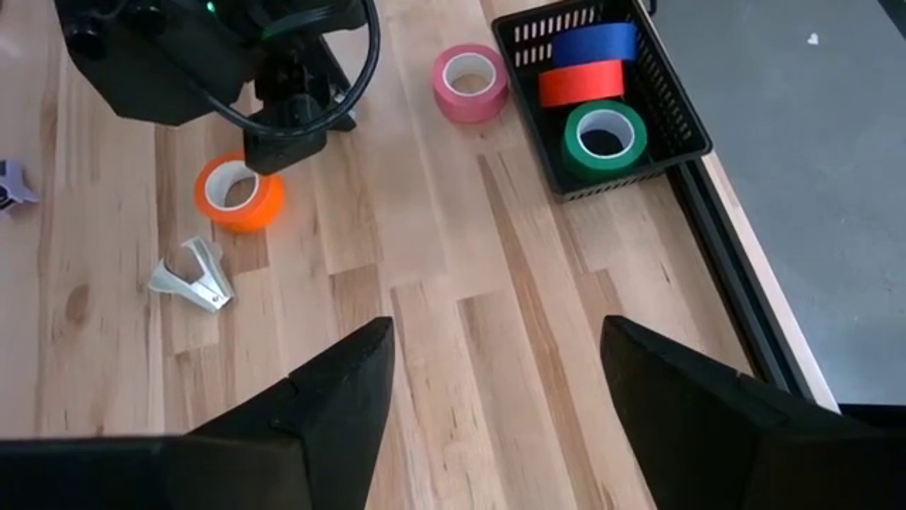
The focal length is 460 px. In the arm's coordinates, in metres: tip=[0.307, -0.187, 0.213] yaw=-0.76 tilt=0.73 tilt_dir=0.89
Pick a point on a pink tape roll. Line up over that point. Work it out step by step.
Pink tape roll: at (470, 81)
Spot straight below the gripper: (495, 399)
Gap right in the picture ≈ -0.016 m
Gap up in the picture ≈ 0.262 m
Picture right, in the arm's axes = (cos(yaw), sin(yaw)) = (cos(-0.76), sin(-0.76)) = (0.725, -0.689)
Picture up, in the arm's axes = (-sin(yaw), cos(yaw)) = (0.689, 0.725)
Move = gap right × picture right + gap up × picture up = -0.016 × (0.725, -0.689) + 0.262 × (0.689, 0.725) = (0.169, 0.201) m
Target = tip + move = (0.307, -0.187) + (0.169, 0.201) = (0.476, 0.014) m
Length of the move = √(0.169² + 0.201²) = 0.263 m
Lined up already (within 0.02 m)? 0.263 ≥ 0.02, so no
